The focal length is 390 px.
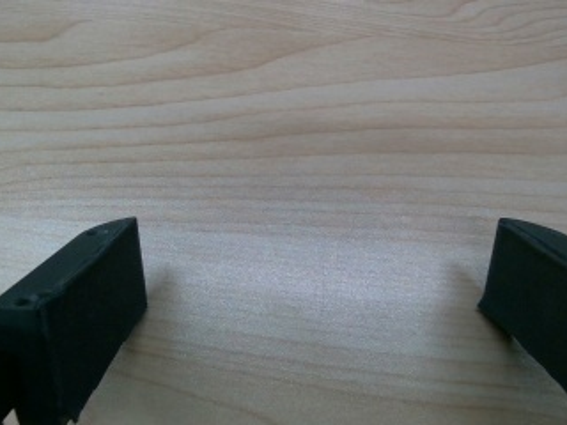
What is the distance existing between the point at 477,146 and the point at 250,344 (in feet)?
0.31

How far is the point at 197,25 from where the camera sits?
0.490ft

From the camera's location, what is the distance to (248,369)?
9.3 cm

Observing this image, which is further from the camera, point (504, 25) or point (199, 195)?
point (504, 25)

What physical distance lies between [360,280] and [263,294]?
0.086 ft

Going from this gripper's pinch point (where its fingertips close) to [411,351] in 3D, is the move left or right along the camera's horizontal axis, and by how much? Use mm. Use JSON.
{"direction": "right", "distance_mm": 23}

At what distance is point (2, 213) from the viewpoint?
0.369 ft

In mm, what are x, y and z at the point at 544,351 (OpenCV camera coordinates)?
(50, 26, 73)

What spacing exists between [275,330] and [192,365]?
0.02m

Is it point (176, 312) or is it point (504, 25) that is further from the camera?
point (504, 25)

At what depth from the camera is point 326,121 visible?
128 mm

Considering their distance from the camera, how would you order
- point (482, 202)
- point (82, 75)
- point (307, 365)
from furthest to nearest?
point (82, 75)
point (482, 202)
point (307, 365)

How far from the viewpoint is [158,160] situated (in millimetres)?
121

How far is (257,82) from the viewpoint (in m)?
0.14

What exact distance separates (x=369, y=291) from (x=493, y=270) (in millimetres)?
31

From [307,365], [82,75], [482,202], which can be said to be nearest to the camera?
[307,365]

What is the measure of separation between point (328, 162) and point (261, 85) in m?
0.04

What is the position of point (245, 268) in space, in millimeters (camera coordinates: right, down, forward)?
(-10, 15, 105)

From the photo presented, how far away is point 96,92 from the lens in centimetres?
13.3

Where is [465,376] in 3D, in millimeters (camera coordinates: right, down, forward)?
(44, 40, 92)

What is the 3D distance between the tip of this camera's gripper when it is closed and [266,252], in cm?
1.5

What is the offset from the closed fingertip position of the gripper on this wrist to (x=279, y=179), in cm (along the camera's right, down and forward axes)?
(-1.0, -1.6, 0.5)

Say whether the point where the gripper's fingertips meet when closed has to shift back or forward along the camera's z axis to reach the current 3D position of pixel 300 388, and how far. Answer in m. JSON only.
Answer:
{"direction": "back", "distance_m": 0.021}

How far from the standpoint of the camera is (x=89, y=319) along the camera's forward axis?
0.218ft

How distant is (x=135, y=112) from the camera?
0.13m

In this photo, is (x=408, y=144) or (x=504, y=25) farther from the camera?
(x=504, y=25)

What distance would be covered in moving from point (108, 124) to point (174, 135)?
0.075 feet
